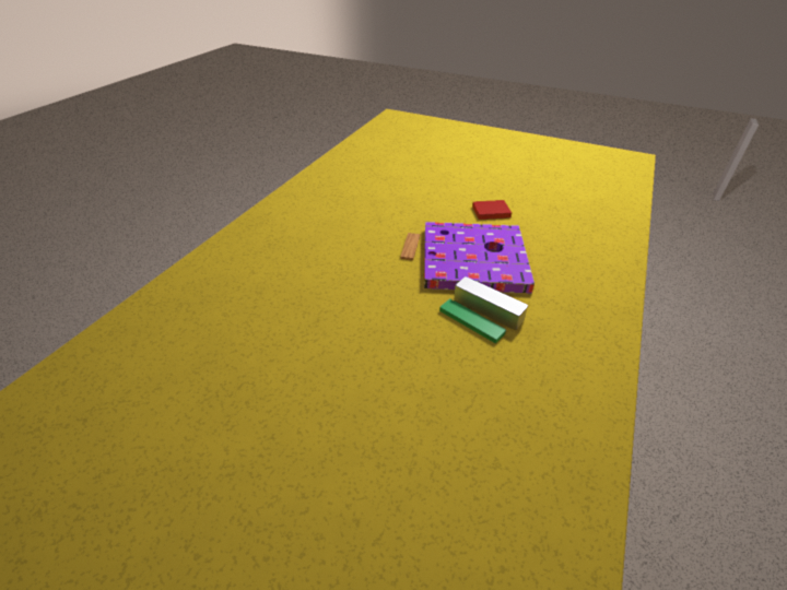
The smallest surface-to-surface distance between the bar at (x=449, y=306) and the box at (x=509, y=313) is 1.1 centimetres.
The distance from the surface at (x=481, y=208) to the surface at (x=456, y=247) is 18.7 centimetres.
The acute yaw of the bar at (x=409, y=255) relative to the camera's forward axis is 11 degrees.
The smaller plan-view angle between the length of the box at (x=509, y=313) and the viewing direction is 52 degrees.
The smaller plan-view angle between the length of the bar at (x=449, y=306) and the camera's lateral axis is 42 degrees.
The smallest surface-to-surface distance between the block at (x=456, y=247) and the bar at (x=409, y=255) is 1.1 centimetres.
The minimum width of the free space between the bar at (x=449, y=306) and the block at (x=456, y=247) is 3.9 centimetres.
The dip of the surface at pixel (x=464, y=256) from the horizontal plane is 0 degrees.
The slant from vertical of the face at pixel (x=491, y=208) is 89 degrees.
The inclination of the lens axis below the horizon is 41 degrees.
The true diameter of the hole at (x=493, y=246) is 4.0 centimetres.
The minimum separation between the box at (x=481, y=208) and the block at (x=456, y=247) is 5.3 centimetres.
